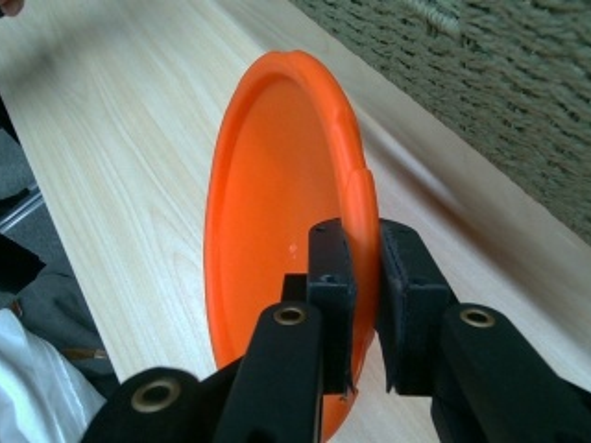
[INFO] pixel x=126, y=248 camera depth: 28.3 centimeters.
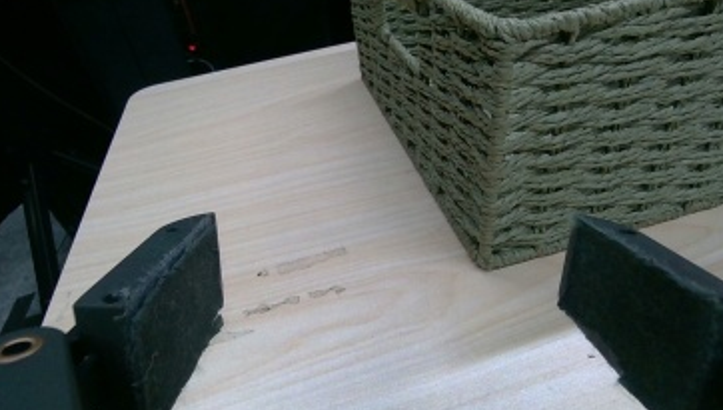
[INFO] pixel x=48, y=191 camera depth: 96.9 centimeters.
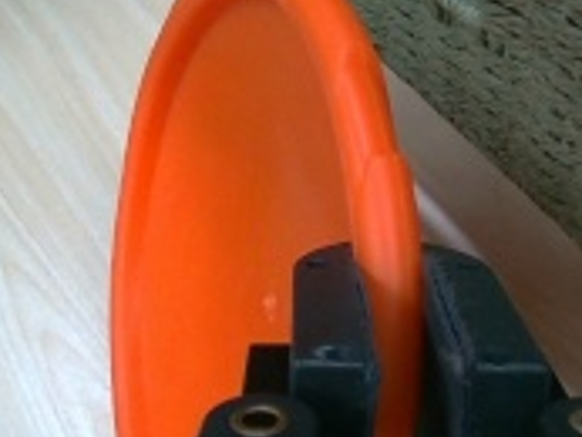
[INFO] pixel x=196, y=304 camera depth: 21.6 centimeters.
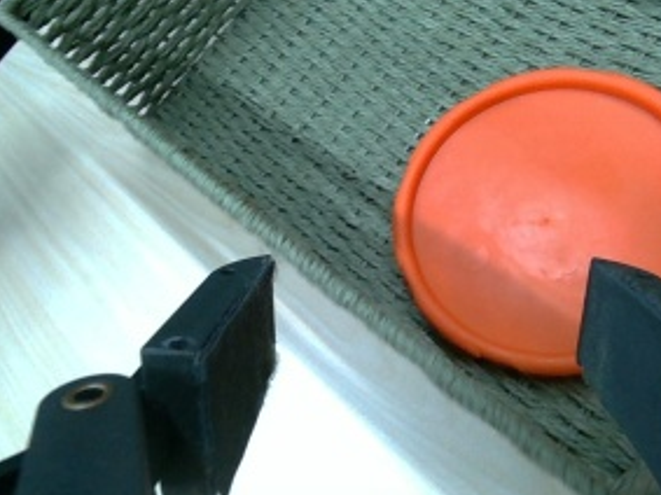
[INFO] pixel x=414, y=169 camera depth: 26.1 centimeters.
